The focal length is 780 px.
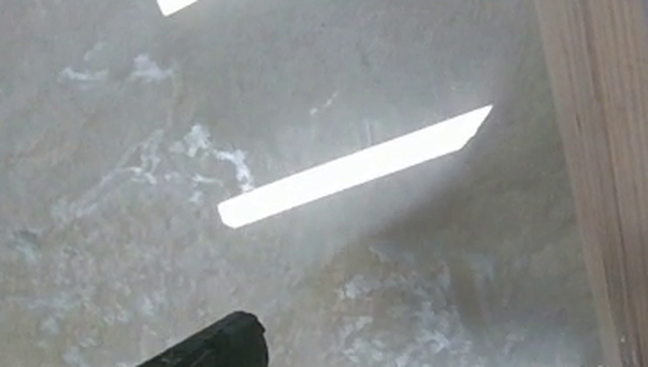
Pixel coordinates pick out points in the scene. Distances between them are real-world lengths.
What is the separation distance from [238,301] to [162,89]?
0.050 m

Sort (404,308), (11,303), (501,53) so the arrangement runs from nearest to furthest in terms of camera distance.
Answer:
(501,53), (404,308), (11,303)

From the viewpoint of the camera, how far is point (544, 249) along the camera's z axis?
15.6 cm

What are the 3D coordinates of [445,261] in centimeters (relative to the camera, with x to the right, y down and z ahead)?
(2.6, 1.7, 16.6)

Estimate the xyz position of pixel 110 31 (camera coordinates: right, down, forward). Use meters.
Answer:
(-0.044, -0.032, 0.185)

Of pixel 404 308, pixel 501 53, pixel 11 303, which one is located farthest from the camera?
pixel 11 303

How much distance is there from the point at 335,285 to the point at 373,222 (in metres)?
0.018

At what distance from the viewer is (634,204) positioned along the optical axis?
0.141 meters

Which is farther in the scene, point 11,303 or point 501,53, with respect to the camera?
point 11,303

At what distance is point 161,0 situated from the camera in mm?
178

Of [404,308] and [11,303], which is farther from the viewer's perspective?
[11,303]

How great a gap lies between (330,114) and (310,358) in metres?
0.058

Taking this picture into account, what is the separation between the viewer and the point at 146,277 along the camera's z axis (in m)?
0.198

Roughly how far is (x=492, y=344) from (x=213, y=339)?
6.5 cm

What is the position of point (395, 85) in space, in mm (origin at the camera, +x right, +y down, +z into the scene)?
(15, -20, 161)

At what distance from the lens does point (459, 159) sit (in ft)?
0.523

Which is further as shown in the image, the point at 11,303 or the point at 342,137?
the point at 11,303

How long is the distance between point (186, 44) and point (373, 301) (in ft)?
0.223

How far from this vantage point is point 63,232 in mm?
204

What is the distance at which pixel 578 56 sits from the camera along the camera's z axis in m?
0.143

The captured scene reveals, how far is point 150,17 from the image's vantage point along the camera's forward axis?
180 millimetres

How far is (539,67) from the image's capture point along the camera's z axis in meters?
0.149
